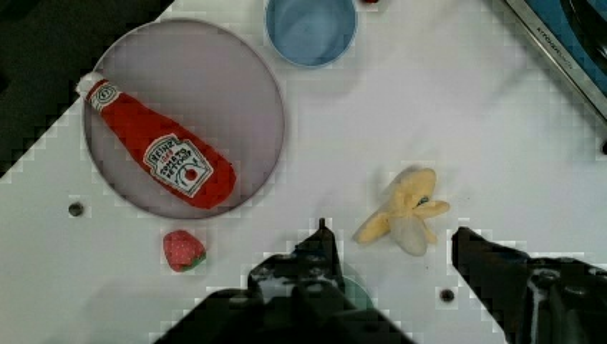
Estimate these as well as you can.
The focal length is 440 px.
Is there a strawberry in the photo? Yes, a red strawberry, which looks like a toy, is at the lower left.
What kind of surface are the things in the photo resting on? They are on a plain white tabletop.
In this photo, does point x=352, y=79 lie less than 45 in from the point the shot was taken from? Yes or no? Yes
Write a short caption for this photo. Robot gripper above toy food and dishes
